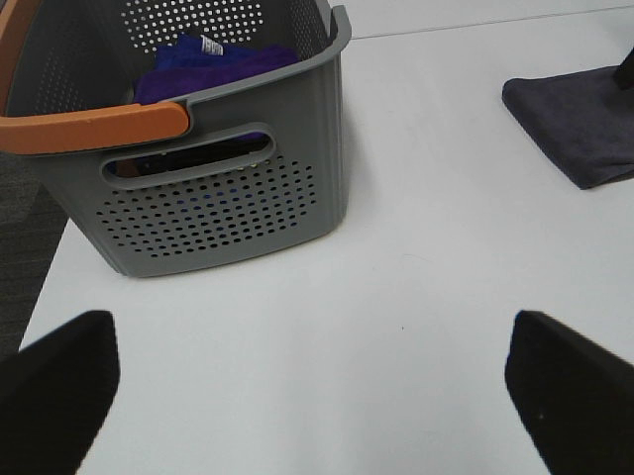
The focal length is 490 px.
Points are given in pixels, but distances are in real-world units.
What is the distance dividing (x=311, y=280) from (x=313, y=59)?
0.20m

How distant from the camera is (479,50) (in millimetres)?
635

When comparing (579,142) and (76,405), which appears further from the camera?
(579,142)

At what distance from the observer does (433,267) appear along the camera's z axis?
1.399 ft

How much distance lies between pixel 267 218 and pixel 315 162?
68mm

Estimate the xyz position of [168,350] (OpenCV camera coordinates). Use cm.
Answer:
(-12.0, 11.0, 40.2)

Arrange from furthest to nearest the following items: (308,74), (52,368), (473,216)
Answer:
(473,216)
(308,74)
(52,368)

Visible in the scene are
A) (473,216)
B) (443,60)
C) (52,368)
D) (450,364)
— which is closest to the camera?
(52,368)

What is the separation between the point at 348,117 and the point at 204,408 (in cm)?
35.5

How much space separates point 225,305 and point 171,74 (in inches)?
10.47

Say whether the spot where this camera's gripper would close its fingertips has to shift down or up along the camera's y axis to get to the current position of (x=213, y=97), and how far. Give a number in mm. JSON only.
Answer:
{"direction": "up", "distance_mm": 104}

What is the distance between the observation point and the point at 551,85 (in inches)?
21.80

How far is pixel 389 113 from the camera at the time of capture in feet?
1.88

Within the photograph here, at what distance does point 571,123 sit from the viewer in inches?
20.07

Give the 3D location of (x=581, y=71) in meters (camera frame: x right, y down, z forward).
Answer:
(0.306, -0.166, 0.569)

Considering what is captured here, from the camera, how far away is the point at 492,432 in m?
0.34

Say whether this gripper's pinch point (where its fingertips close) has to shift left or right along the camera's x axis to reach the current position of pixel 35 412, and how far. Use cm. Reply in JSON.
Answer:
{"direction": "left", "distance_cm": 4.9}

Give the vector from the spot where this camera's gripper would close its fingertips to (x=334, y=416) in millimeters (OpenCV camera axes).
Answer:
(14, 112, 232)

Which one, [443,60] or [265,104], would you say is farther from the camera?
[443,60]

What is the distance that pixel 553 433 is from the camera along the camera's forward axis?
10.3cm

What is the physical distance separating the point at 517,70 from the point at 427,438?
0.45 metres

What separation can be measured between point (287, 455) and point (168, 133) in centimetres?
23.1

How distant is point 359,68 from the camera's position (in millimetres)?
639

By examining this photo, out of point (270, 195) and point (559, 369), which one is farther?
point (270, 195)

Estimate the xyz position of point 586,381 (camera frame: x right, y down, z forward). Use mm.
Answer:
(51, 31, 92)

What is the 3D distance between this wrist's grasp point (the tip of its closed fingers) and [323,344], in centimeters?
27.9

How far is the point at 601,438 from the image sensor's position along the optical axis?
88 millimetres
